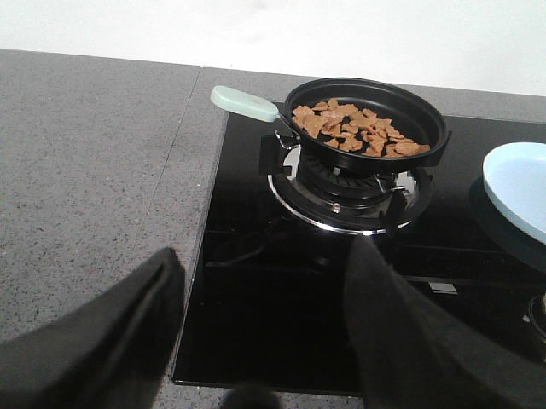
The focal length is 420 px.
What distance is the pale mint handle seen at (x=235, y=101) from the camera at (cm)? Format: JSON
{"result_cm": 36.6}

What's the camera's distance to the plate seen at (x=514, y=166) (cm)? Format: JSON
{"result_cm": 51.2}

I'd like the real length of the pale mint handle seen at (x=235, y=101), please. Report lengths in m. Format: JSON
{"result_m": 0.064}

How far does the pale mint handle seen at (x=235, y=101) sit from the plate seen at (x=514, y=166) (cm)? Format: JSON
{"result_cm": 36.0}

